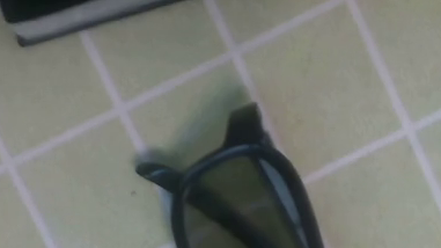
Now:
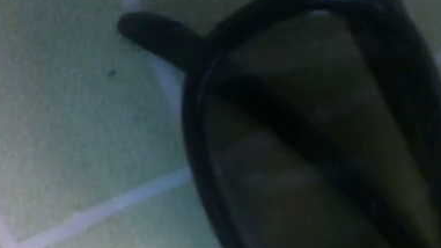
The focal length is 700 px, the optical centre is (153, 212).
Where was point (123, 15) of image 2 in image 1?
[139, 164]
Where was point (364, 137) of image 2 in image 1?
[267, 224]
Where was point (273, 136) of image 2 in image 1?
[219, 224]
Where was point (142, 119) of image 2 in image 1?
[149, 216]
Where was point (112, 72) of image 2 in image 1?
[133, 191]
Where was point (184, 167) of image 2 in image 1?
[172, 242]
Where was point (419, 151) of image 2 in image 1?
[296, 231]
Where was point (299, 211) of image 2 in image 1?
out of view
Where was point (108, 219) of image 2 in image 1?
out of view
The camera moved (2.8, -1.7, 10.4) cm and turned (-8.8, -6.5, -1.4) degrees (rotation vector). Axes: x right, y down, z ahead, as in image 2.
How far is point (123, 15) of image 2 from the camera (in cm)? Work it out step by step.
Match in image 1: (139, 164)
Lens distortion: small
With the camera's turn undone = (139, 164) rotated by (8.8, 6.5, 1.4) degrees = (222, 54)
Parallax in x = 222 - 123 = 99 px
Pixels from centre = 222 - 153 = 69 px
Depth = (focal length * move right - pixels from centre * move ahead) / parallax = (700 * 2.8 - 69 * 10.4) / 99 = (1960 - 717.6) / 99 = 1242.4 / 99 = 12.5 cm
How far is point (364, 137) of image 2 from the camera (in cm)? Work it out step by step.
Match in image 1: (267, 224)
Lens distortion: small
With the camera's turn undone = (267, 224) rotated by (8.8, 6.5, 1.4) degrees = (353, 119)
Parallax in y = 119 - 137 = -18 px
Pixels from centre = 119 - 212 = -93 px
Depth = (focal length * move down - pixels from centre * move ahead) / parallax = (700 * (-1.7) - (-93) * 10.4) / (-18) = (-1190 - (-967.2)) / (-18) = -222.8 / (-18) = 12.4 cm
